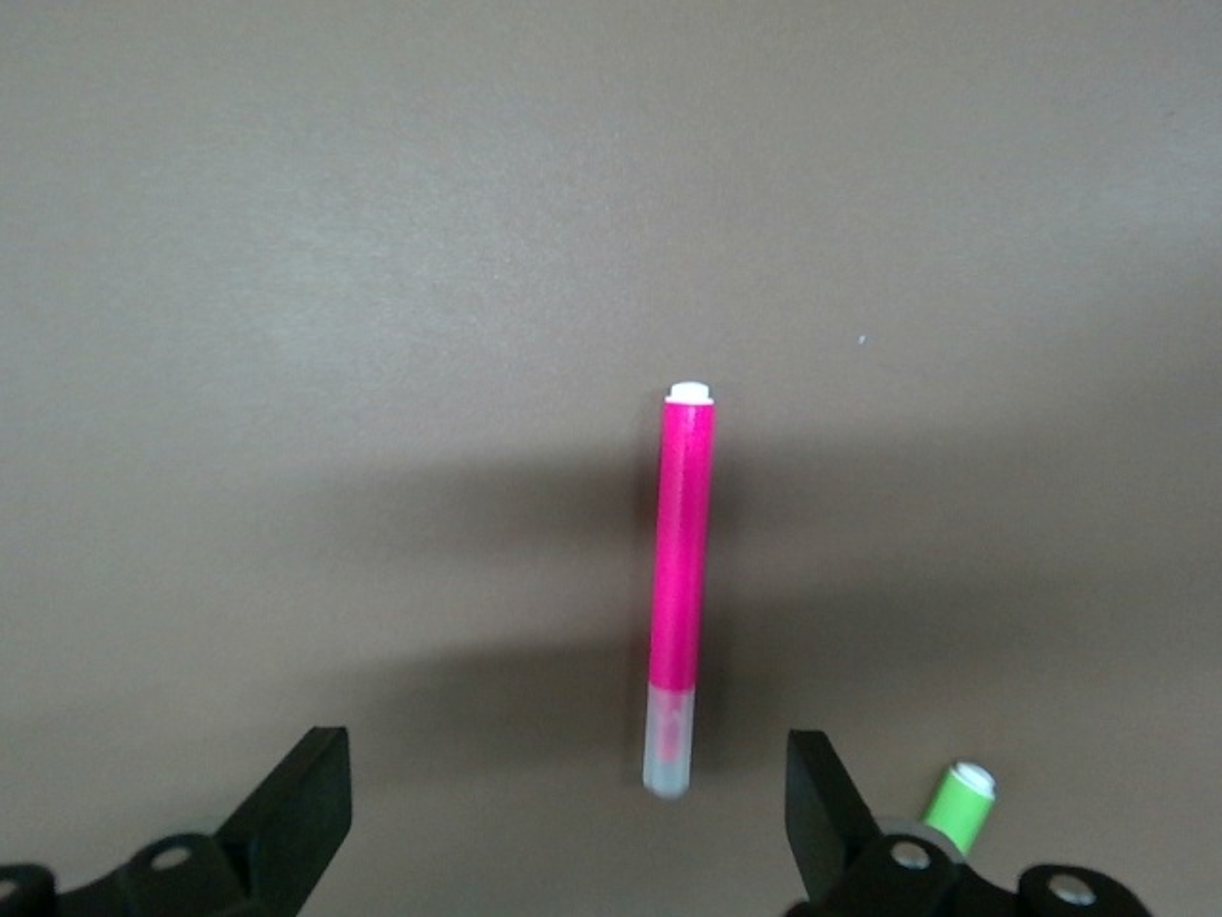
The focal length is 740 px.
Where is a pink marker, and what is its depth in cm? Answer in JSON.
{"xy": [690, 411], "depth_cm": 22.2}
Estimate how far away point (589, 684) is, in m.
0.245
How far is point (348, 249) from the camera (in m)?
0.219
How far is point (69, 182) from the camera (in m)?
0.207
